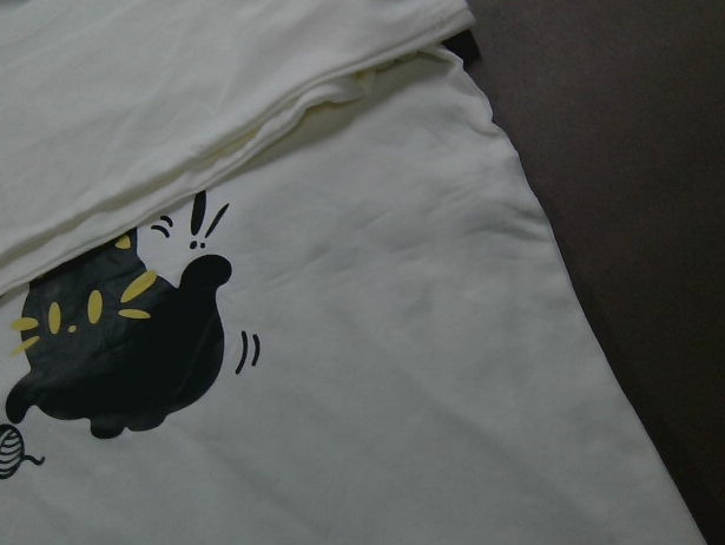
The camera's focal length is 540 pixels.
1. Distance from camera: which is greater, the point at (x=132, y=505) or the point at (x=591, y=366)?
The point at (x=132, y=505) is further away.
2. Which is farther out, the point at (x=200, y=216) or the shirt seen at (x=403, y=404)?
Looks like the point at (x=200, y=216).
3. What's the camera's distance to the point at (x=595, y=306)?
It's 22.7 cm away.
4. Next, the distance between the point at (x=584, y=289) and the shirt seen at (x=403, y=404).
Somewhere around 9.2 cm.
5. Measured from the camera, is the point at (x=58, y=411) farther than the point at (x=584, y=76)? Answer yes or no.
yes
6. How far from the camera would you say the point at (x=584, y=289) is?
About 23.0 cm from the camera.
